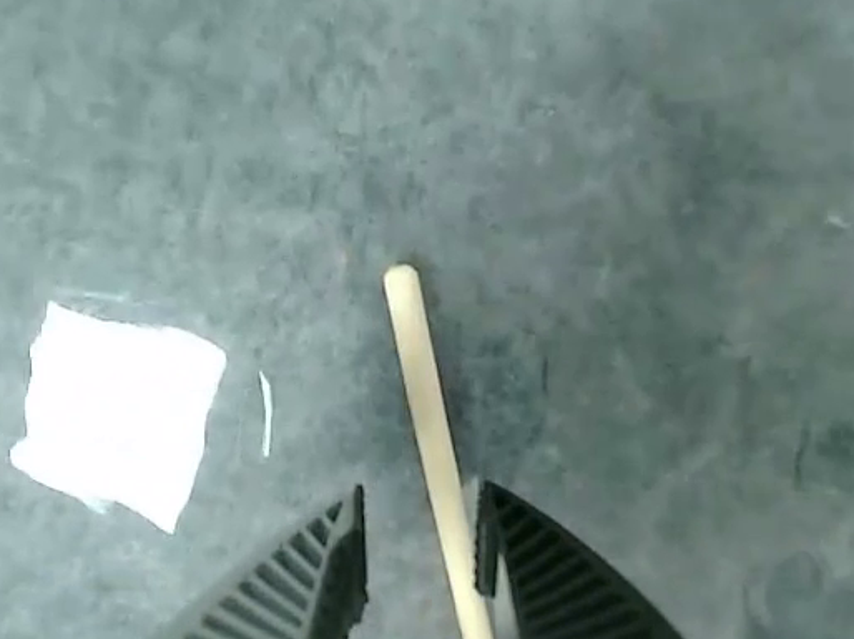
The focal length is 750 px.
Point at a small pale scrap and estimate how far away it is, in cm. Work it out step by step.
Position in the image: (120, 394)
Endpoints: (90, 507), (135, 325)
Apparent size = sqrt((135 - 90)^2 + (507 - 325)^2) = 187 px
Real size: about 3.5 cm
Depth = focal length * real size / apparent size = 750 * 3.5 / 187 = 14.0 cm
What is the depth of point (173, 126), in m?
0.121
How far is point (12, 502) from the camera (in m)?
0.136
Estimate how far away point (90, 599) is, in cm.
14.3
